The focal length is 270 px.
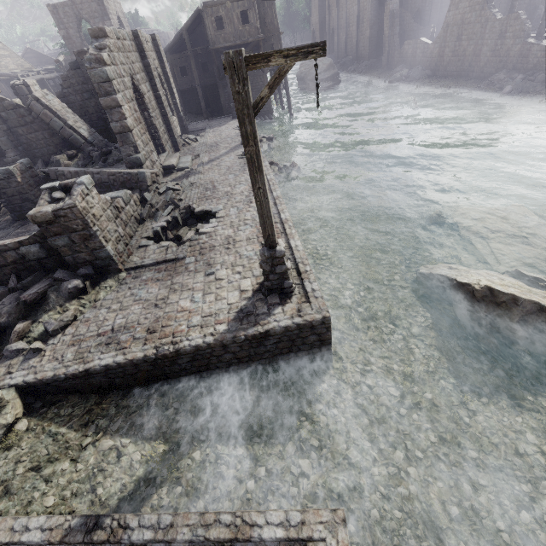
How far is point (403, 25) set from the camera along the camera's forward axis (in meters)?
37.3

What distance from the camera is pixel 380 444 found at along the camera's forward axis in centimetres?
557

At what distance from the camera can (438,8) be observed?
4028 centimetres

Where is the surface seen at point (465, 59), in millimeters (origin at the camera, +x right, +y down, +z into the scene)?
(19577, -21748, 27781)

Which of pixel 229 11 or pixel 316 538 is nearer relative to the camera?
pixel 316 538

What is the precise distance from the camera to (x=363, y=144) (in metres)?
21.0

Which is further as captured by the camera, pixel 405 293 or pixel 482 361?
pixel 405 293

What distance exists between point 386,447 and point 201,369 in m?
4.29

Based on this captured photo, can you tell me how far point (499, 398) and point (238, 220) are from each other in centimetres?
894

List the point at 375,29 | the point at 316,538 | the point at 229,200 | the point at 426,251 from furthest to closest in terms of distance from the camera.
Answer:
the point at 375,29
the point at 229,200
the point at 426,251
the point at 316,538

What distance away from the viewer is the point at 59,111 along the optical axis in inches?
692

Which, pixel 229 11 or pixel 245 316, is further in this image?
pixel 229 11

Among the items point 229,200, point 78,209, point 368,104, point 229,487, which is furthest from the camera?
point 368,104

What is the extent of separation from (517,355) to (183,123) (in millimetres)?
25703

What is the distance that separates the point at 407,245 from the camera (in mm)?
10688

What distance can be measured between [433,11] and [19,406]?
61.4 metres

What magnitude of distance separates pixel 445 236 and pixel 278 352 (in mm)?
8691

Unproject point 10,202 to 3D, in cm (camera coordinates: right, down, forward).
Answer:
(-1112, -298, 1157)

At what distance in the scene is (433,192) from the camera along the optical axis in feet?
45.4

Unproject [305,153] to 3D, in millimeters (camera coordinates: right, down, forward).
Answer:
(2512, -9165, 20875)

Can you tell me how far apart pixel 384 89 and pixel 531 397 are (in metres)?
38.8

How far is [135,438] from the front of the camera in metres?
5.75

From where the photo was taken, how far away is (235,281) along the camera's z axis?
7547mm
